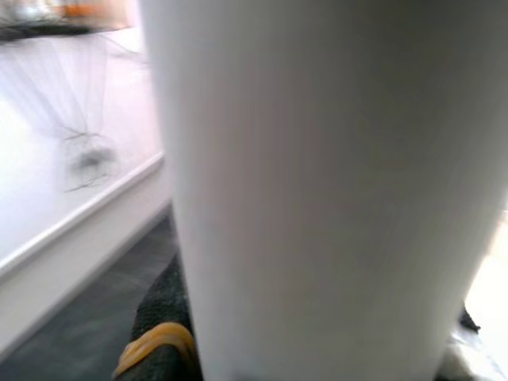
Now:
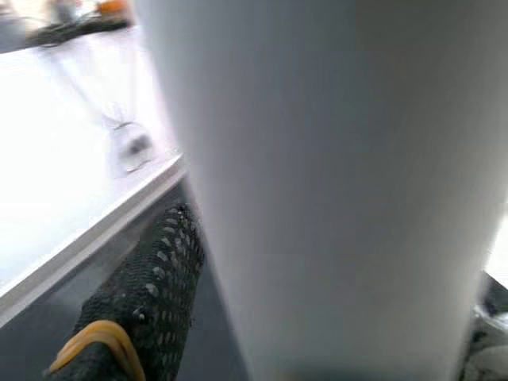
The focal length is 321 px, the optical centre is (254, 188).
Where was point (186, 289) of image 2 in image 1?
on the gripper
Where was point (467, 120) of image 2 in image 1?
out of view
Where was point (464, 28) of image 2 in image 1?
out of view
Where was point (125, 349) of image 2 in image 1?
on the gripper
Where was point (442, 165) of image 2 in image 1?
out of view
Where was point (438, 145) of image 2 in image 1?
out of view
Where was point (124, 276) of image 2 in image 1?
on the gripper
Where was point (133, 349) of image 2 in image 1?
on the gripper
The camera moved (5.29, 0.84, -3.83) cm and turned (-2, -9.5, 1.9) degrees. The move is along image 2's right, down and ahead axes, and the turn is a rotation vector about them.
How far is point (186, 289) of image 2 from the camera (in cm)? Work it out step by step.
Same point in image 1: it moves with the camera, so can't triangulate
Depth by eye ≈ 6.7 cm
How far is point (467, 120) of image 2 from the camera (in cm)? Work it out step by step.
Same point in image 1: out of view, so can't triangulate
Depth by eye ≈ 4.0 cm
